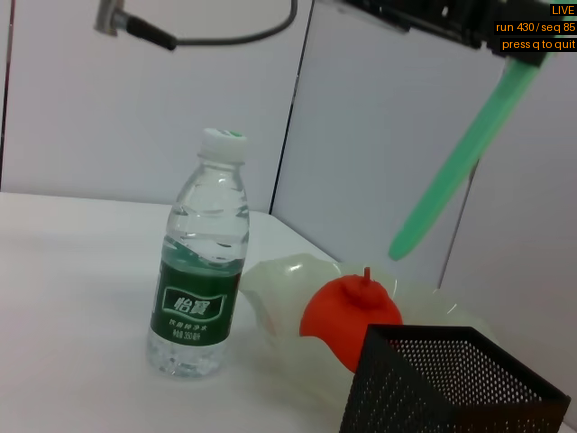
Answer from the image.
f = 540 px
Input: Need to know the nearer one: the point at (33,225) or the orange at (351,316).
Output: the orange at (351,316)
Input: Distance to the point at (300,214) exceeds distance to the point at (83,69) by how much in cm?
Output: 11.0 centimeters
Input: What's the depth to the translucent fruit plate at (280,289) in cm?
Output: 51.0 centimeters
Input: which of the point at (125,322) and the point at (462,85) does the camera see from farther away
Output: the point at (462,85)
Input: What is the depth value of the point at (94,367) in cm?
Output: 38.9 centimeters
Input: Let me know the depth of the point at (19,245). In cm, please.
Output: 56.6 centimeters
